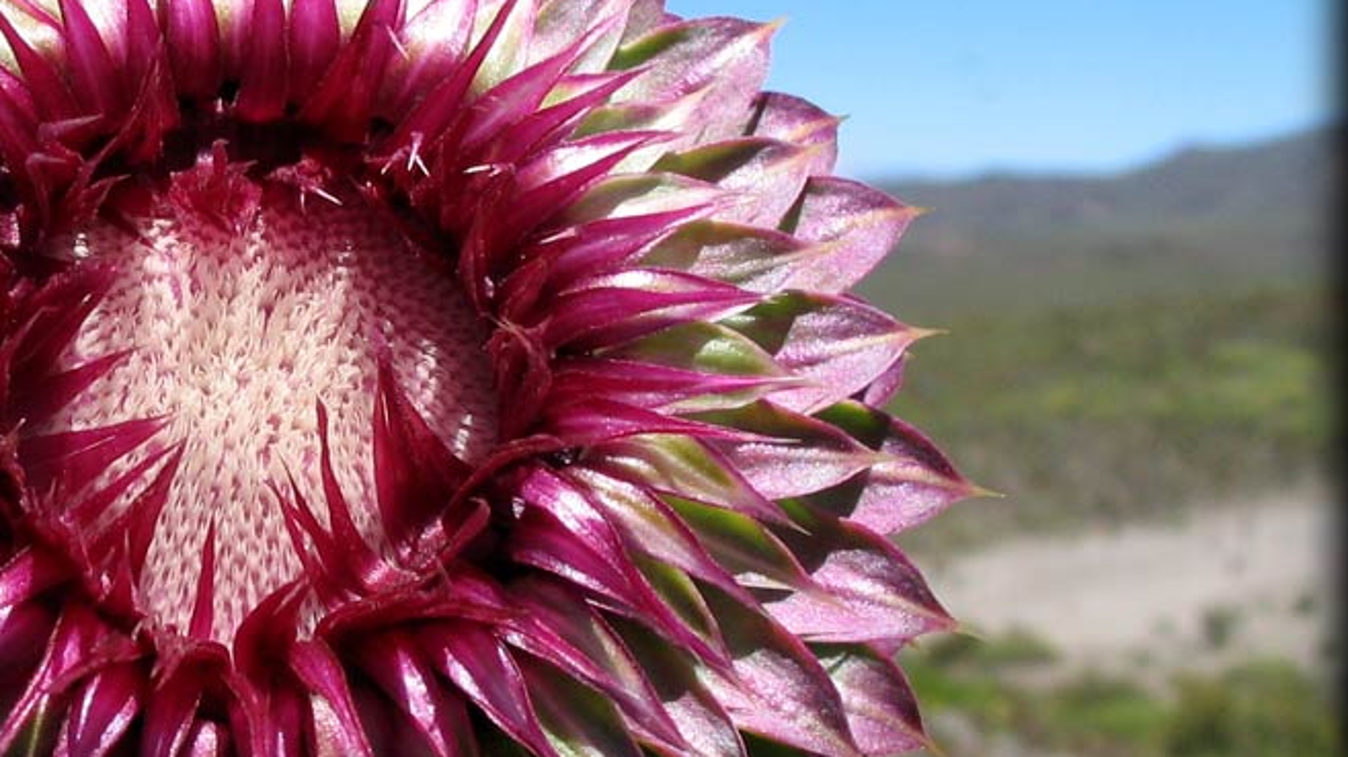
From where the picture was taken, the flower disc at (220, 481) is about 111 millimetres away.
The image puts the spot at pixel (368, 456) at a depth of 112 millimetres.
The pale flower center at (267, 368) is at a depth of 114 millimetres.
A straight line from the spot at pixel (723, 481) to the flower disc at (220, 481) would be 23 millimetres long.
Seen from the camera, the spot at pixel (372, 569) lies at a depth of 111 millimetres.
As far as I can tell, the spot at pixel (723, 481) is 110 millimetres from the camera.
The actual distance between the spot at pixel (368, 456) and the pale flower center at (267, 368) is close to 6 millimetres.
